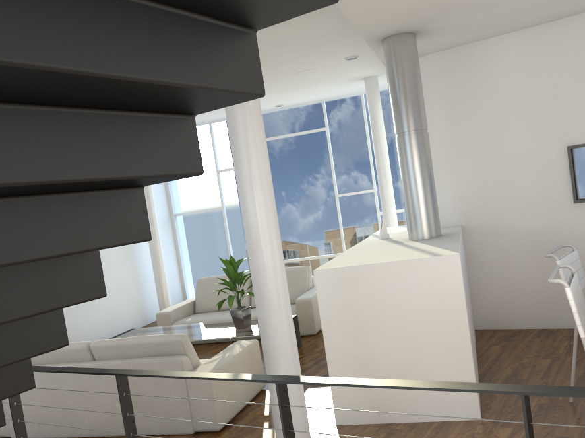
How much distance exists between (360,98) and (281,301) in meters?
5.37

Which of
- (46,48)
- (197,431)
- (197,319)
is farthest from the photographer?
(197,319)

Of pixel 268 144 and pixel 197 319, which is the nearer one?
pixel 197 319

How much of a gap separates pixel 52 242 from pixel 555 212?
12.3 feet

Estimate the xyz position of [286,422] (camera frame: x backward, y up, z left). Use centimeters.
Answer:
(-173, -60, 2)

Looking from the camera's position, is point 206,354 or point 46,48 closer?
point 46,48

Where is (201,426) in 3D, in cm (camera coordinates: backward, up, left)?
(-331, -116, 51)

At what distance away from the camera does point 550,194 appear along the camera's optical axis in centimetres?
432

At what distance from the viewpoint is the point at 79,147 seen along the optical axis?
1349 millimetres

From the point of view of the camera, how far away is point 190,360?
3.40 meters

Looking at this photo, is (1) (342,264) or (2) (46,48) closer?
(2) (46,48)

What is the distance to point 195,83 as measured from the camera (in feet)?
4.37

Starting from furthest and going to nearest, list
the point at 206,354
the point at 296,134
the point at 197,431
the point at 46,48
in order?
1. the point at 296,134
2. the point at 206,354
3. the point at 197,431
4. the point at 46,48

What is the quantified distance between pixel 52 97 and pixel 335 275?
208cm

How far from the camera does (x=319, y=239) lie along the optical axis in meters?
7.71

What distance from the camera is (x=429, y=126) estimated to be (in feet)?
15.6

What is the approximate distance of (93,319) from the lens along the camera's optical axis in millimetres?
6300

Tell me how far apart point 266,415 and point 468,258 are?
2140 mm

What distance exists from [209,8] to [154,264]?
6139mm

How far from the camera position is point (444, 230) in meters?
4.43

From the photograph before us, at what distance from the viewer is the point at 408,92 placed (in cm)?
394

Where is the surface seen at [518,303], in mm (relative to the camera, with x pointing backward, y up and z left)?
(-4514, -642, -1724)

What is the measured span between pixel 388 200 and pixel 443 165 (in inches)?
65.7
